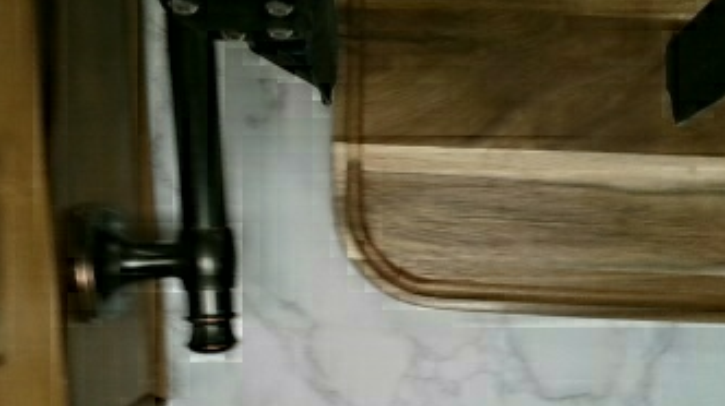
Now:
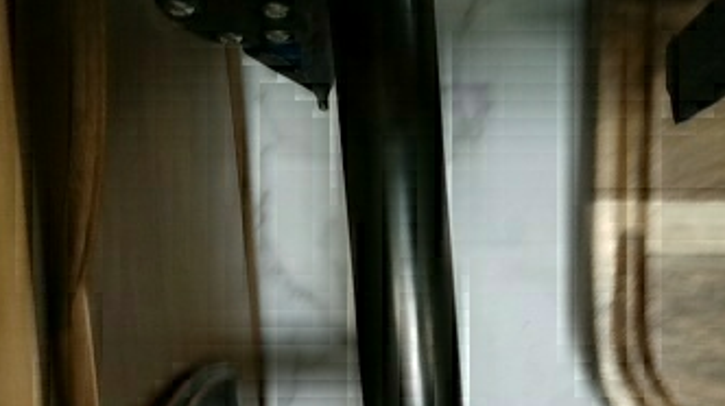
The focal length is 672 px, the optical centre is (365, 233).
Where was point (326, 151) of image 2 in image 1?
hidden
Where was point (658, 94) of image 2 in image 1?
[367, 88]
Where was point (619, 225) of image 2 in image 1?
[347, 156]
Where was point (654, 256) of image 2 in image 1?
[365, 172]
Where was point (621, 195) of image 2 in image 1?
[348, 140]
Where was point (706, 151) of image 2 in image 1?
[391, 118]
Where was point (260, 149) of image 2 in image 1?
[160, 115]
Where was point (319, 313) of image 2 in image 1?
hidden
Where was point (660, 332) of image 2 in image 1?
[369, 212]
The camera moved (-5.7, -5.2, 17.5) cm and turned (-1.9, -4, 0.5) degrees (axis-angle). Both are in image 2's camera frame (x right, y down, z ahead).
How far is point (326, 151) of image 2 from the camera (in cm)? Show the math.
In image 1: hidden, so can't triangulate
Depth ≈ 21.9 cm
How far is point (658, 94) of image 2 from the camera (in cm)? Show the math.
In image 1: (367, 88)
Lens distortion: small
Corrected for the turn = (367, 88) rotated by (1.9, 4, -0.5) degrees = (413, 64)
Shift in x = 413 − 658 = -245 px
Pixels from centre = 413 − 365 = 48 px
Depth = (focal length × move right − pixels from centre × move ahead) ÷ shift = (672 × (-5.7) − 48 × 17.5) ÷ (-245) = (-3830.4 − 840) ÷ (-245) = -4670.4 ÷ (-245) = 19.1 cm
